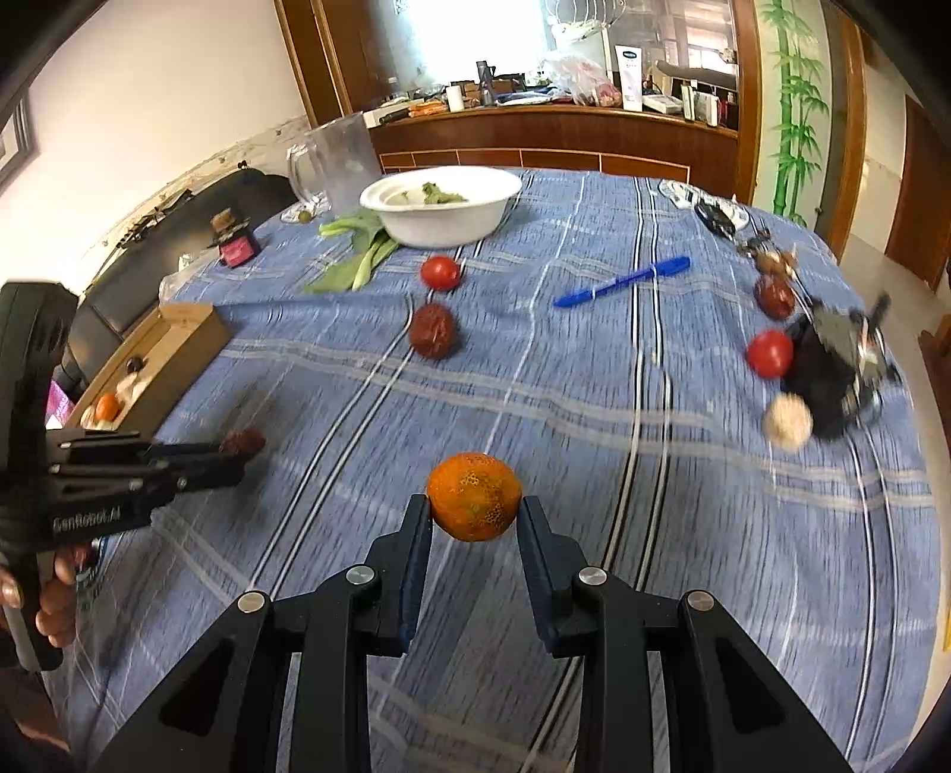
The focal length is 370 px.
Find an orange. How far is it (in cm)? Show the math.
Location: (474, 495)
Endpoints: (464, 453), (486, 540)
Span in pixels = sqrt((486 - 464)**2 + (540 - 453)**2) = 90 px
True span ~ 2.9 cm
Depth = focal length * true span / span in pixels = 370 * 2.9 / 90 = 11.9 cm
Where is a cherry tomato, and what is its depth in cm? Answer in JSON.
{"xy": [440, 272], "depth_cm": 25.3}
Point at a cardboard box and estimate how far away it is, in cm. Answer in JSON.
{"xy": [179, 328], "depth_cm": 35.0}
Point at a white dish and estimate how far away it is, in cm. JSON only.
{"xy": [431, 226], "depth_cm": 27.9}
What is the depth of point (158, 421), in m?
0.233
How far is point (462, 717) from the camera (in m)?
0.098
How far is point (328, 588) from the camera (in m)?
0.070
